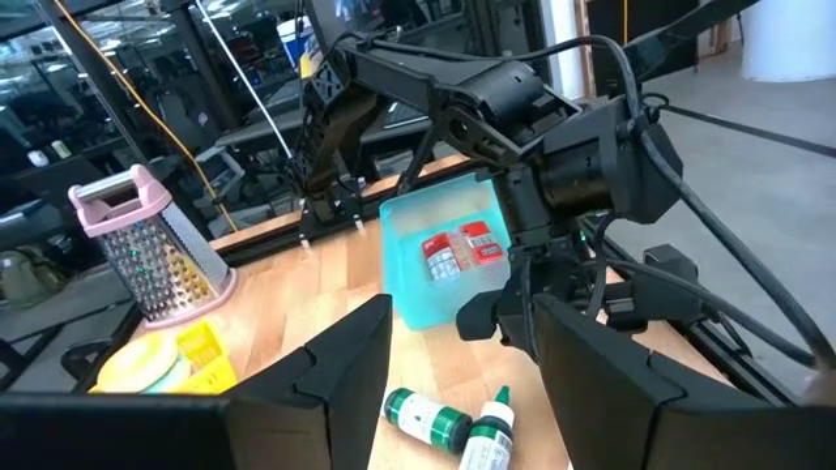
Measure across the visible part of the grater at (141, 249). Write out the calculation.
Actual size ≈ 13.3 cm
Edge pixels: (114, 268), (187, 218)
Size in the image = sqrt((187 - 114)^2 + (268 - 218)^2) = 88 px
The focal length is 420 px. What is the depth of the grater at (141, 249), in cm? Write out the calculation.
Depth = focal length * actual size / size in the image = 420 * 13.3 / 88 = 63.5 cm
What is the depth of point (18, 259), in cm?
298.4
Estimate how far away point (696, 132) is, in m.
2.44
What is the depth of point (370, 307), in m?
0.10
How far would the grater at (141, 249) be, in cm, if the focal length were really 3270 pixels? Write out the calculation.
Depth = focal length * actual size / size in the image = 3270 * 13.3 / 88 = 494.2 cm
